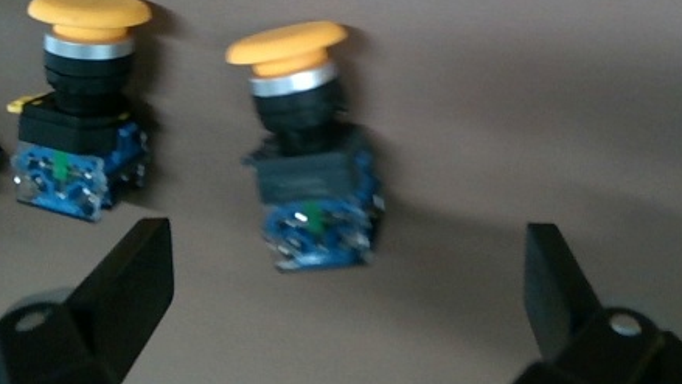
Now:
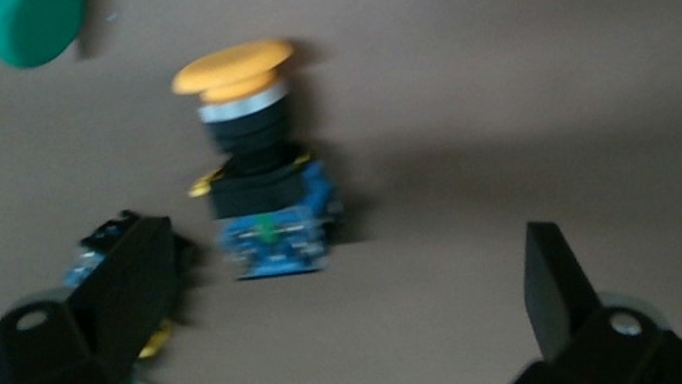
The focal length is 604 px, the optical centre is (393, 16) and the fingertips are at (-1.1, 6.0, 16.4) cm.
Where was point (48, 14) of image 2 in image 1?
out of view
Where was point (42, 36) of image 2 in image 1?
out of view
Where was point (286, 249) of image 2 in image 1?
[72, 191]
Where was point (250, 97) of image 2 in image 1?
[94, 45]
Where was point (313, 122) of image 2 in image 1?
[147, 86]
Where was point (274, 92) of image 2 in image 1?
[118, 48]
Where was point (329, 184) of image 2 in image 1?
[138, 148]
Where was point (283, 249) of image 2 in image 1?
[69, 190]
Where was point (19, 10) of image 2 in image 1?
out of view
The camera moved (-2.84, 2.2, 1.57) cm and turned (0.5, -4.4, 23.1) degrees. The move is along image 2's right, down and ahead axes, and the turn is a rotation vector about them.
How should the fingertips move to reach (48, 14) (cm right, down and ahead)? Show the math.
Match in image 1: out of view, so can't triangulate
Estimated depth ~ 21.4 cm
Right of the camera ~ -12.4 cm
Down from the camera ~ -0.1 cm
Offset = (right, down, depth) - fingertips = (-12.4, -0.1, 21.4) - (-1.1, 6.0, 16.4) = (-11.3, -6.1, 5.0) cm
Is that point where the fingertips would close? no
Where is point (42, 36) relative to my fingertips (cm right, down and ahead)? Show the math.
Match in image 1: out of view, so can't triangulate
Estimated depth ~ 21.3 cm
Right of the camera = (x - centre x) * depth / focal length = (42 - 393) * 21.3 / 604 = -12.4 cm
Down from the camera = (y - centre y) * depth / focal length = (36 - 16) * 21.3 / 604 = 0.7 cm
Offset = (right, down, depth) - fingertips = (-12.4, 0.7, 21.3) - (-1.1, 6.0, 16.4) = (-11.3, -5.3, 4.9) cm
Is that point where the fingertips would close? no
